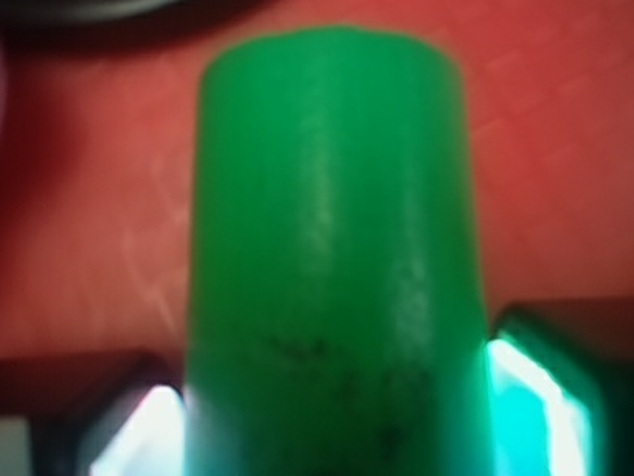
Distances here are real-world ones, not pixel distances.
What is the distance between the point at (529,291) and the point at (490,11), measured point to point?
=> 5.0 centimetres
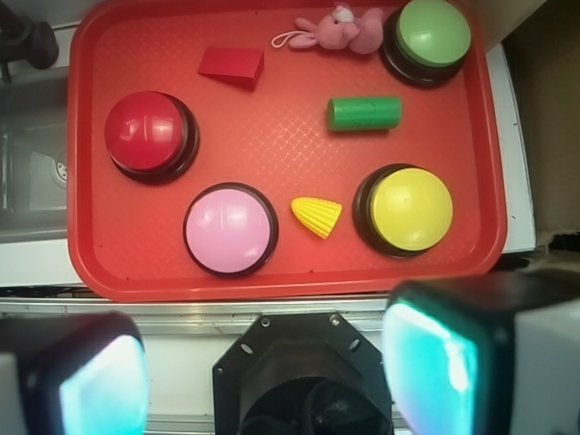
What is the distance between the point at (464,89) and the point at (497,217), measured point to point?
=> 13.6 centimetres
